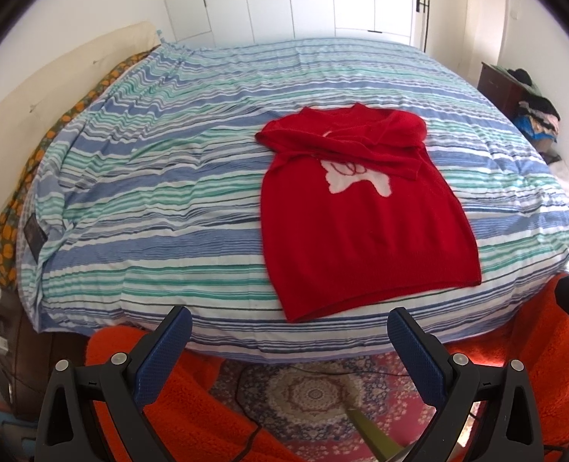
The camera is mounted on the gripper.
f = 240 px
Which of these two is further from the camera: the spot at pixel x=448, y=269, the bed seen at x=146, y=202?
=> The bed seen at x=146, y=202.
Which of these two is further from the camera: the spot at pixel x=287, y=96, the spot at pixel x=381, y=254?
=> The spot at pixel x=287, y=96.
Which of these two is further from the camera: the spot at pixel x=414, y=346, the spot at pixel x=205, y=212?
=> The spot at pixel x=205, y=212.
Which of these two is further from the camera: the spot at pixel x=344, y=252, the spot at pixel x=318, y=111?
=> The spot at pixel x=318, y=111.
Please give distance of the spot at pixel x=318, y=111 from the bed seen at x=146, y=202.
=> Approximately 44.9 cm.
